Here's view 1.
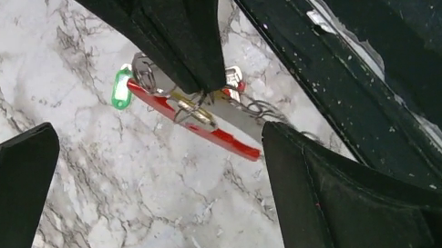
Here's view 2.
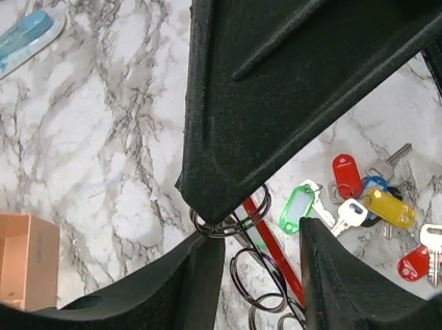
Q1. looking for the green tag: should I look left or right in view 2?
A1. right

